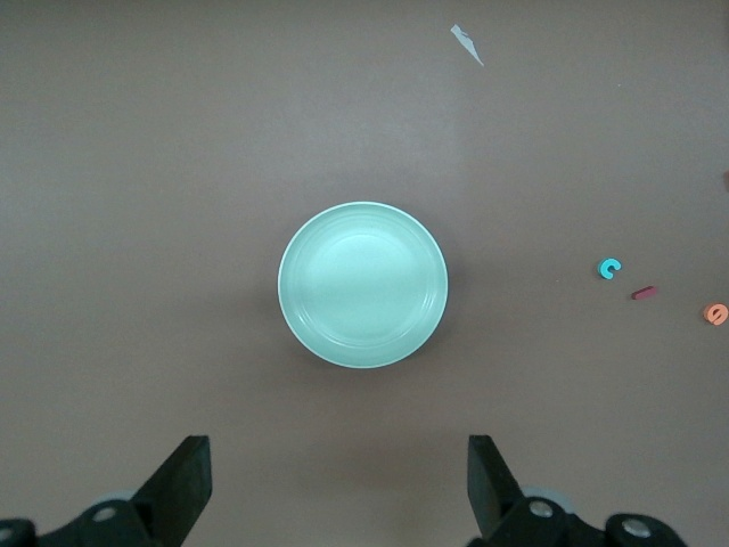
Going straight from point (26, 365) to the green plate at pixel (361, 286) covers 17 inches.
Along the camera's viewing axis, the green plate at pixel (361, 286) is 21 inches out.
The additional distance from the camera to point (231, 487), beyond point (256, 39), is 4 inches.
The distance between the lens and point (628, 218) is 21 inches.
Comparing point (163, 209) with point (160, 478), the nearer to the camera is point (160, 478).
The picture puts point (146, 146) at a depth of 20 inches.
